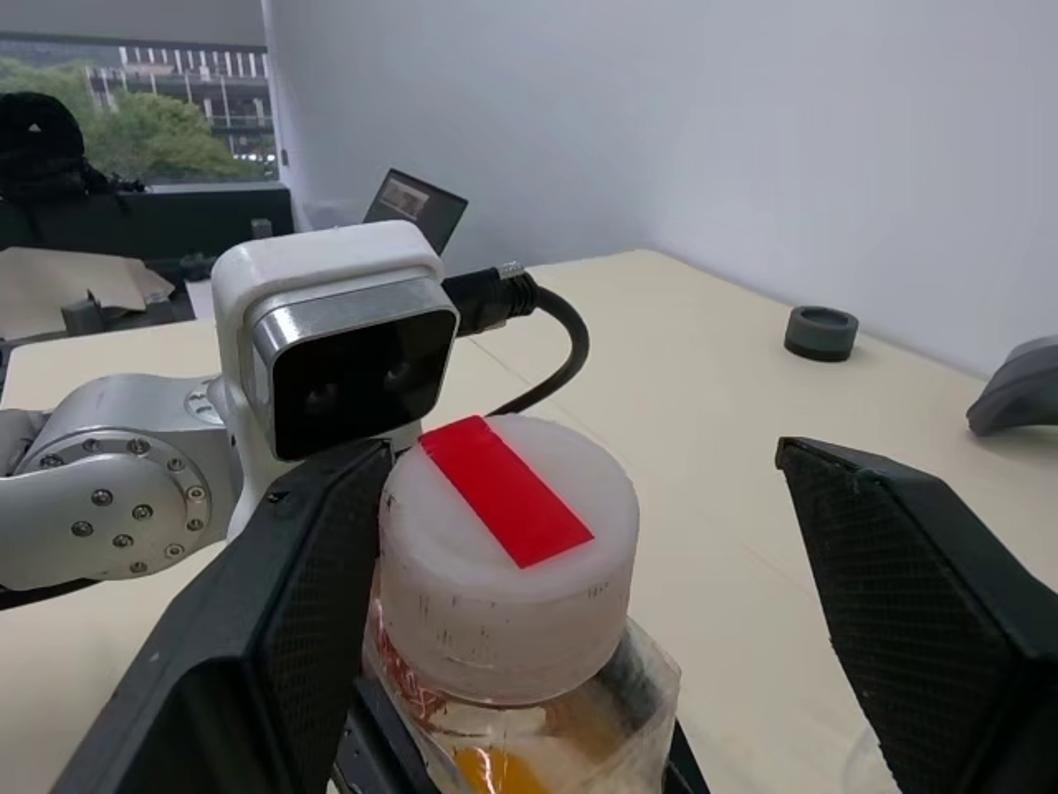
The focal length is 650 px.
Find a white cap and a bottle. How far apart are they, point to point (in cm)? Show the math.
White cap: at (501, 632), depth ≈ 8.6 cm
Bottle: at (519, 674), depth ≈ 8.9 cm
Difference in the image plane ≈ 0.7 cm
Depth difference = 8.9 − 8.6 = 0.3 cm
Distance = √(difference in the image plane² + depth difference²) = √(0.7² + 0.3²) = 0.8 cm
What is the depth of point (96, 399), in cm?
20.2
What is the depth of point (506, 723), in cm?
9.3
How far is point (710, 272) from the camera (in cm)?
88.4
